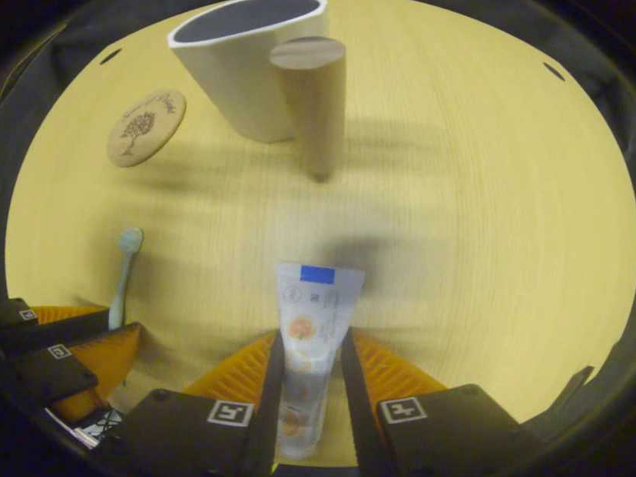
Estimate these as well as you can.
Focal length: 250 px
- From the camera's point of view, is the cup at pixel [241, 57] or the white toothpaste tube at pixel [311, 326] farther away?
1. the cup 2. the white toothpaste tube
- 2
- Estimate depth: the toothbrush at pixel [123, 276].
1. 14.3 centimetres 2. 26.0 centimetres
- 1
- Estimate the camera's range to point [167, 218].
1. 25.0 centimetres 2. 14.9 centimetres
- 2
